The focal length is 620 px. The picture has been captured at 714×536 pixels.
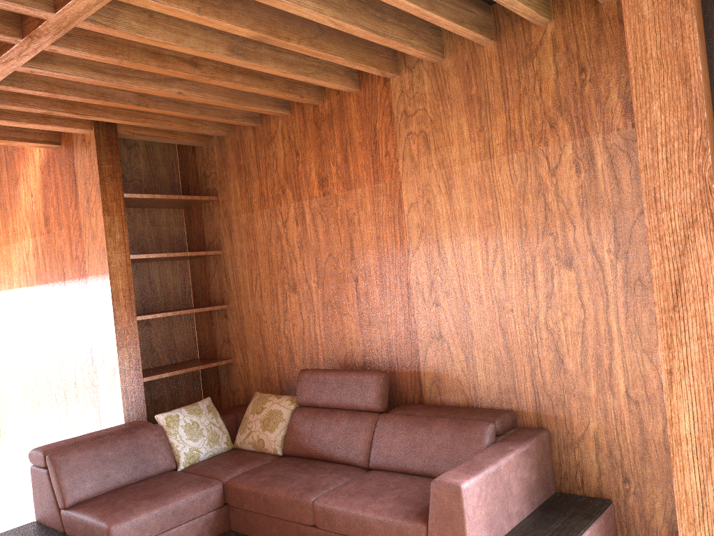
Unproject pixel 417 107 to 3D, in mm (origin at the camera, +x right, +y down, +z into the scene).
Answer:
(260, -853, 3208)

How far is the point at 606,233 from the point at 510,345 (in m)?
0.70

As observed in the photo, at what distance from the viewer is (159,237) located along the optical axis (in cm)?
441

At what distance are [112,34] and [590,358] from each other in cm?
237

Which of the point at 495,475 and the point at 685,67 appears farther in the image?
the point at 495,475

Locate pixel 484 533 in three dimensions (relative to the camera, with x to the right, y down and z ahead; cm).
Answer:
(44, 99, 233)

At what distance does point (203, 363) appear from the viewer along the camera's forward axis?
4.19 metres

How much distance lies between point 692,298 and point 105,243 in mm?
3419

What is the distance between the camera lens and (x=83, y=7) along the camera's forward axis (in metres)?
2.14

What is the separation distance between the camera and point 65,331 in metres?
4.08

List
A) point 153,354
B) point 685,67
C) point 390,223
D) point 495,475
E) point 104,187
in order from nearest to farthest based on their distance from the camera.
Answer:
1. point 685,67
2. point 495,475
3. point 390,223
4. point 104,187
5. point 153,354

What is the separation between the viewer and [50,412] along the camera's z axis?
4.31 m

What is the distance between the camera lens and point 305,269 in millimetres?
3811

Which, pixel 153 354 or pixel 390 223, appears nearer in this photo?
pixel 390 223

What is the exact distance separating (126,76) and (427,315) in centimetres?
190

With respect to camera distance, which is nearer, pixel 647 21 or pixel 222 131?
pixel 647 21

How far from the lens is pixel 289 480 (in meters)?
3.00

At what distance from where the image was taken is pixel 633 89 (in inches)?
38.2

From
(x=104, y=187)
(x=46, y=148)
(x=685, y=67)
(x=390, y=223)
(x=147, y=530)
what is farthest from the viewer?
(x=46, y=148)

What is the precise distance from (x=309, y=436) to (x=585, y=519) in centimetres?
147

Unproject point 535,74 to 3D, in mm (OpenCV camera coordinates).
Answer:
(759, -890, 2792)

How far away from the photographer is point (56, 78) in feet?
9.82

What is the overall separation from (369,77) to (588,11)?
1.20 m
